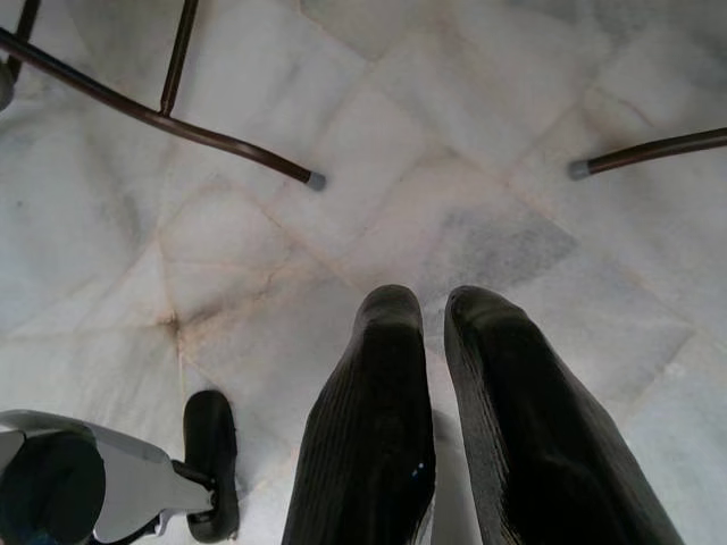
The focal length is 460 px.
Which object, pixel (465,107) or pixel (678,147), has more distance to the camera? Format: JSON Answer: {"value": "pixel (465,107)"}
Looking at this photo, is pixel (643,111) farther from the camera than pixel (50,59)? Format: JSON Answer: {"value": true}
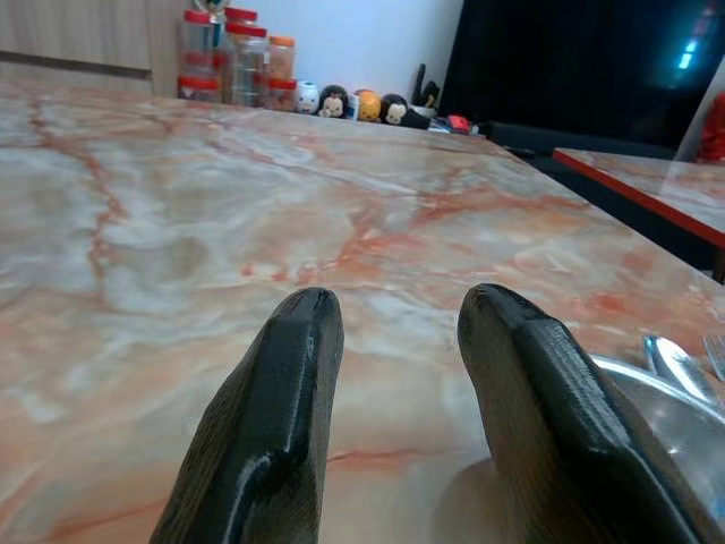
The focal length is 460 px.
Which object, pixel (19,392) or pixel (237,172), has more distance to the camera? Format: JSON Answer: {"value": "pixel (237,172)"}
Looking at this photo, is pixel (383,212) farther from the camera than pixel (43,33)? Format: JSON Answer: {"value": false}
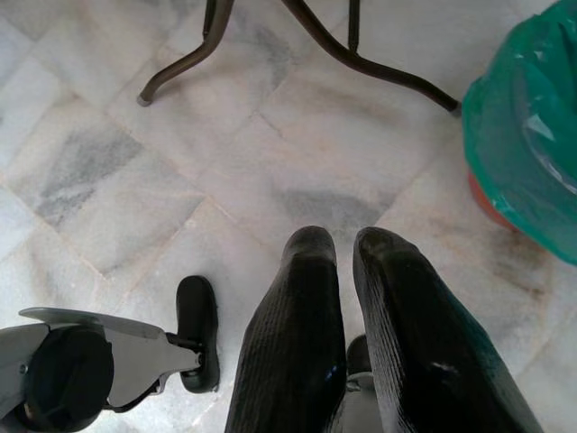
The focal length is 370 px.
Which object, pixel (368,242) or pixel (33,97), has more distance to the camera? Format: JSON Answer: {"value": "pixel (33,97)"}
Looking at this photo, is pixel (425,100) farther from the camera than pixel (543,327)? Format: JSON Answer: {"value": true}
